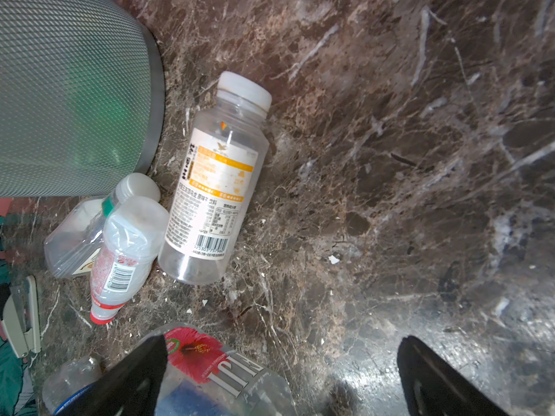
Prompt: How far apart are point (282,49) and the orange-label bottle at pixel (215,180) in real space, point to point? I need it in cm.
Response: approximately 11.9 cm

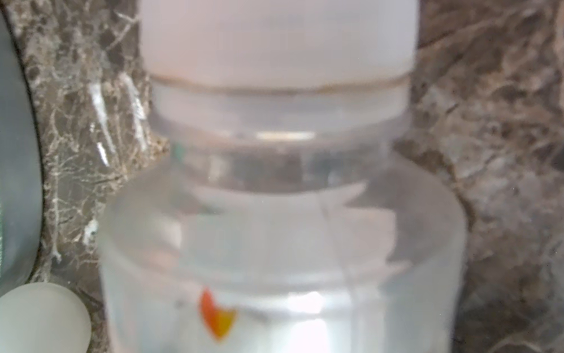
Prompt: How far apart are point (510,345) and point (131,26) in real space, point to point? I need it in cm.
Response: approximately 12.9 cm

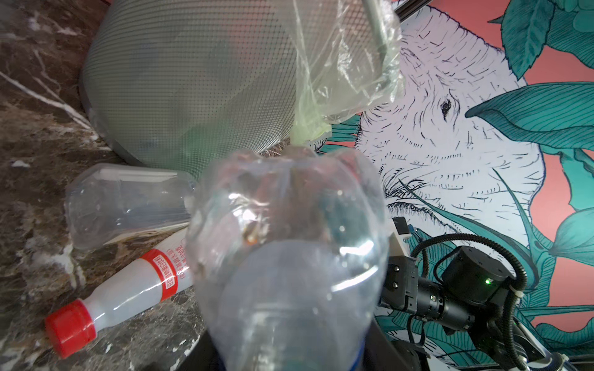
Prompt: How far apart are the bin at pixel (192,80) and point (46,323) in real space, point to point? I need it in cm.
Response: approximately 19.5 cm

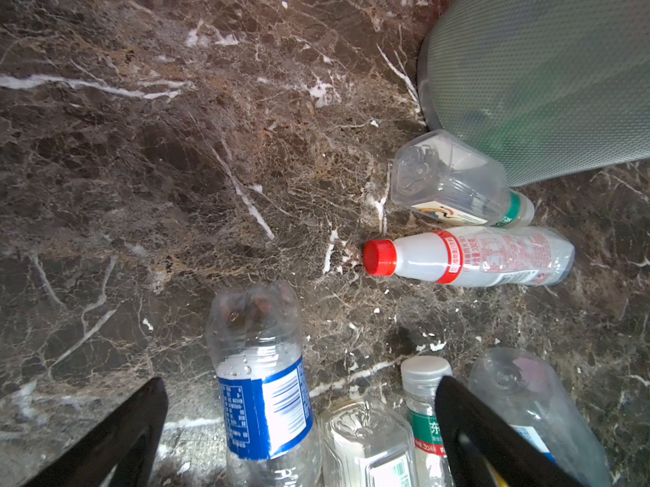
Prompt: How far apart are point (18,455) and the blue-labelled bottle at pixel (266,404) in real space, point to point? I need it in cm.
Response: approximately 15.1 cm

